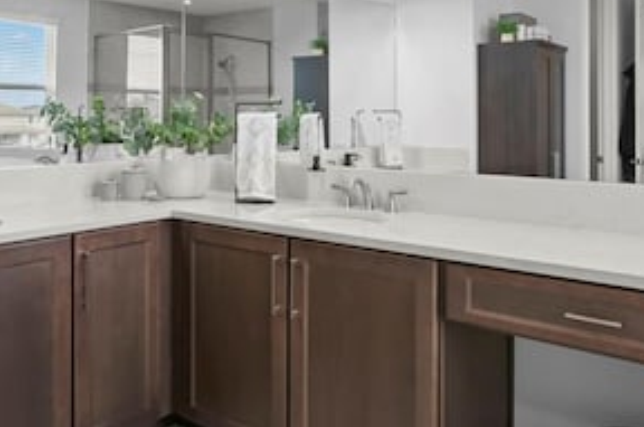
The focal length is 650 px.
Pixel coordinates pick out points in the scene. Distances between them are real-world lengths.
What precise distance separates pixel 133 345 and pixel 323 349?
75cm

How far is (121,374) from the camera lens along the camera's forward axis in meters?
2.38

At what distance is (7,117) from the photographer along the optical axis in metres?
2.55

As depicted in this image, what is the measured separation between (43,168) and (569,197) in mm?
2010

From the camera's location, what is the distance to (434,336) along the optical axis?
184cm

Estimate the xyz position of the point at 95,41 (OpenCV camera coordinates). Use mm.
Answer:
(-1038, -787, 2811)

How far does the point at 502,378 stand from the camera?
7.26 ft

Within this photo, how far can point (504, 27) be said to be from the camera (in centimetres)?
221

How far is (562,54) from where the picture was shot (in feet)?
7.05

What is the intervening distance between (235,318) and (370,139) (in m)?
0.87

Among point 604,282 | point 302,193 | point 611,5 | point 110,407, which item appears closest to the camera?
point 604,282

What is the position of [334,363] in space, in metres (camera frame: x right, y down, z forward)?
(0.03, 0.44, 2.08)

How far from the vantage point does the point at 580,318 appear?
5.22 feet

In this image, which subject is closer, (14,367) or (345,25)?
(14,367)

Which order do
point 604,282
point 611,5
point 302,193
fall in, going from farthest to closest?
1. point 302,193
2. point 611,5
3. point 604,282

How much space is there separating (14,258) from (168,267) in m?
0.65

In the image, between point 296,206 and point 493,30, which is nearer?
point 493,30

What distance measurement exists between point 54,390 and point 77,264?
400 mm

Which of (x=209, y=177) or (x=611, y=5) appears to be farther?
(x=209, y=177)

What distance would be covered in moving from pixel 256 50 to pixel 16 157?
45.3 inches

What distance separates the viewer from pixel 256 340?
229 cm

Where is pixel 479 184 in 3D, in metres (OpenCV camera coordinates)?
(0.54, -0.11, 2.30)

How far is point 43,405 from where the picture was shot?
2.13 m
